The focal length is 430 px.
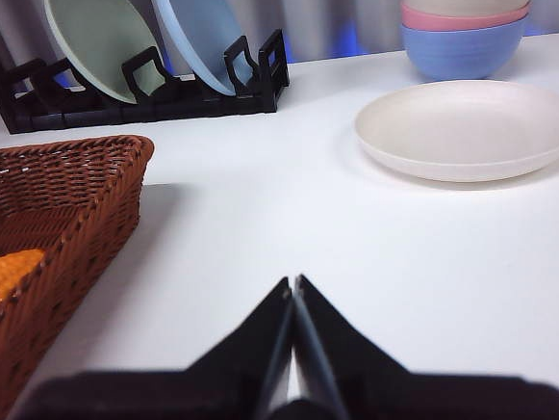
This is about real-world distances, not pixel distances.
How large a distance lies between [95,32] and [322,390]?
2.144ft

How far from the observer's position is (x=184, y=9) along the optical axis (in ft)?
1.843

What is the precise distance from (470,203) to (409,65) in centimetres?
38.9

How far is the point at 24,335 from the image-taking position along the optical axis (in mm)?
243

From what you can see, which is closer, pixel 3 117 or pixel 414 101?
pixel 414 101

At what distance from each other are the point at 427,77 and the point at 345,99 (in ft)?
0.350

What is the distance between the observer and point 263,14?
75.3cm

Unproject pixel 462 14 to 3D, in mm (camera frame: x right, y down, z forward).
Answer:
(199, -212, 465)

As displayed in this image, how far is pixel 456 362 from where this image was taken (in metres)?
0.224

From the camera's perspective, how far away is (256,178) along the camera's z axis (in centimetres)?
42.8

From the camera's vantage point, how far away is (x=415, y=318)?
0.251 metres

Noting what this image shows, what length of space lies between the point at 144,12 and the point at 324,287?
680mm

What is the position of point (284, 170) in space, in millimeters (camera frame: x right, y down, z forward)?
(5, -40, 435)

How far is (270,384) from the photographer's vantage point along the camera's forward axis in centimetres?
8.5

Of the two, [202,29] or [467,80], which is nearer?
[467,80]

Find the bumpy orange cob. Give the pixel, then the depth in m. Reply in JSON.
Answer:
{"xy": [3, 277], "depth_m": 0.256}

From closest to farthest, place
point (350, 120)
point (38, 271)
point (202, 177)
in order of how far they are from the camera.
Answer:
point (38, 271)
point (202, 177)
point (350, 120)

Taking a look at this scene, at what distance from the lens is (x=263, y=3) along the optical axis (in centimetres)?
74.2
